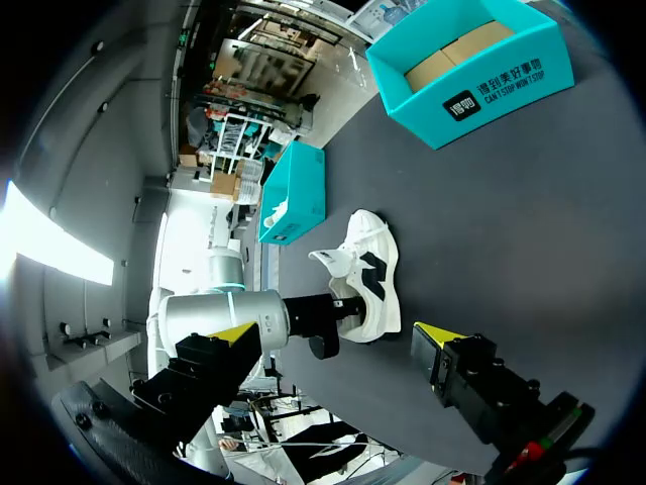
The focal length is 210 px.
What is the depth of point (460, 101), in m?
0.230
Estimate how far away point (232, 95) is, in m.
2.341
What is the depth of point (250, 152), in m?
3.581
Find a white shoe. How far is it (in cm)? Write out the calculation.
Location: (361, 265)
Endpoints: (347, 236), (384, 333)
Size in the image = sqrt((384 - 347)^2 + (333 - 236)^2) = 104 px
True size ≈ 21.5 cm
Depth = focal length * true size / size in the image = 210 * 21.5 / 104 = 43.4 cm
